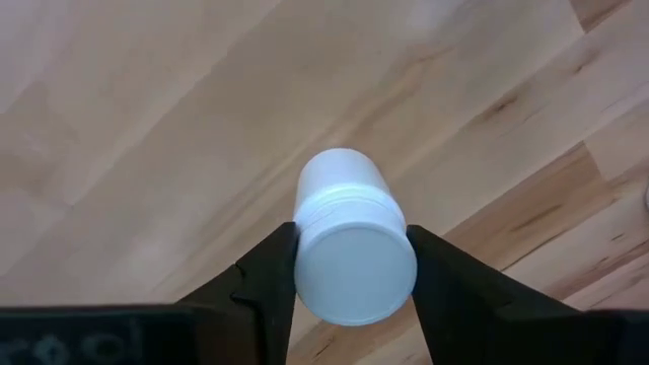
Tell me if the white cap located at column 357, row 262 would slide into a 6 cm opening without touching the sides. Reply YES or NO.
YES
depth from camera for the white cap located at column 357, row 262
(Unit: centimeters) Round it. Answer in a sentence.
The white cap located at column 357, row 262 sits about 9 cm away.
